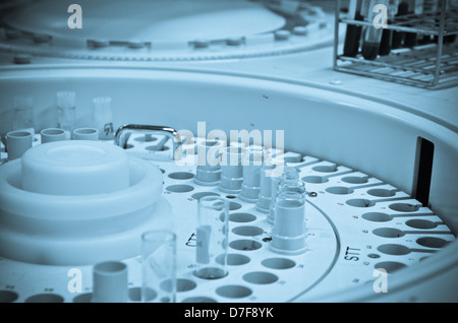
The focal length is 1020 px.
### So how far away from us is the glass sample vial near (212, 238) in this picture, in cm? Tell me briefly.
53.0 centimetres or so.

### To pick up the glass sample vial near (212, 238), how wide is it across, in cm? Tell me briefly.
The glass sample vial near (212, 238): about 1.6 centimetres.

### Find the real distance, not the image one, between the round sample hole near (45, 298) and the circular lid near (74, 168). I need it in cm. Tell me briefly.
Just about 7.8 centimetres.

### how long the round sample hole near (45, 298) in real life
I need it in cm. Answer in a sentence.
I'd say 1.9 centimetres.

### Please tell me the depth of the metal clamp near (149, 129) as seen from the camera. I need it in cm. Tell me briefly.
Roughly 65.2 centimetres.

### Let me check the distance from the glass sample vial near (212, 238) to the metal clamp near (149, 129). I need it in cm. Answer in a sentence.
It's about 14.3 centimetres.

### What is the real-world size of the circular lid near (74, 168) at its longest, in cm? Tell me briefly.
close to 5.8 centimetres

